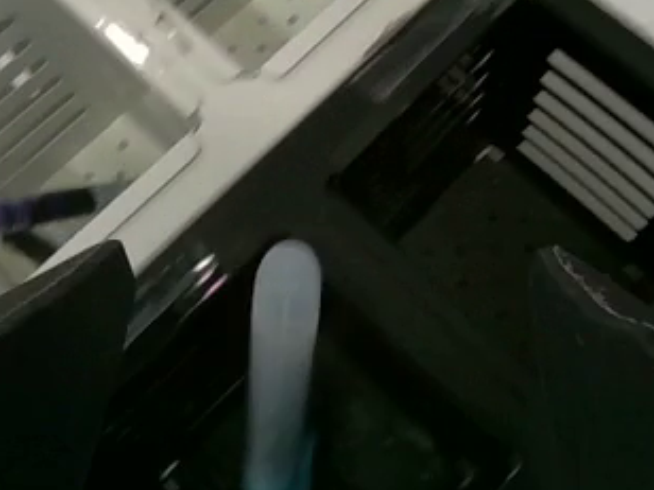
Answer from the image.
Operator: Is the spot at x=459, y=427 set back farther from the camera than the spot at x=393, y=172?
Robot: No
Operator: What's the distance to the spot at x=66, y=461 from the camera position? Roughly is fine. Reply in plain English.
Robot: It's about 5 inches away.
Operator: How far away from the viewer does the spot at x=298, y=113 sit? Roughly is fine. Reply in plain English.
Robot: 8 inches from the camera.
Operator: camera to the spot at x=100, y=215 distance pls
Roughly is fine. Reply in plain English.
Robot: About 8 inches from the camera.
Operator: the camera and the spot at x=412, y=9 less than 20 inches apart?
Robot: Yes
Operator: Depth to the spot at x=362, y=141, please. Roughly is fine. Reply in plain English.
Robot: That's 8 inches.
Operator: What's the 3D distance the spot at x=298, y=113 to the spot at x=100, y=215? Roughly is fine. Reply in plain English.
Robot: 2 inches
Operator: What's the spatial distance between the spot at x=459, y=427 and the spot at x=412, y=9? Roughly is fine. Reply in plain English.
Robot: It comes to 4 inches.
